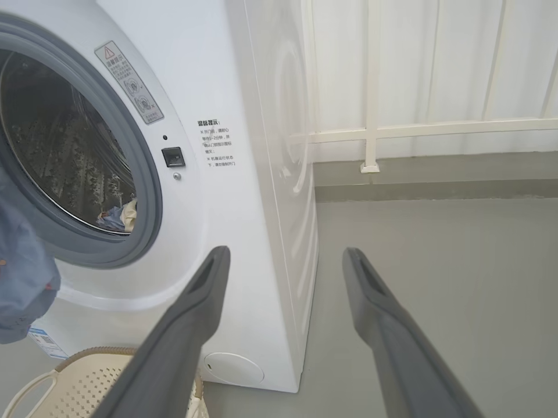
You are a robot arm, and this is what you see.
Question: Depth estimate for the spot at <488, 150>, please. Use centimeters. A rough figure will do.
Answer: 115 cm

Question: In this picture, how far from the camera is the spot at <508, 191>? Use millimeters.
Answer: 976 mm

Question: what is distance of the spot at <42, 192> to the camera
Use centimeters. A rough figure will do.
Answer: 50 cm

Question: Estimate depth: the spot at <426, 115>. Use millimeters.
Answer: 1091 mm

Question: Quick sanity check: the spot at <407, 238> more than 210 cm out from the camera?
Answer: No

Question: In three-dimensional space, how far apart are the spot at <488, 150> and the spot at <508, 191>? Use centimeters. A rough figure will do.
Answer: 25 cm

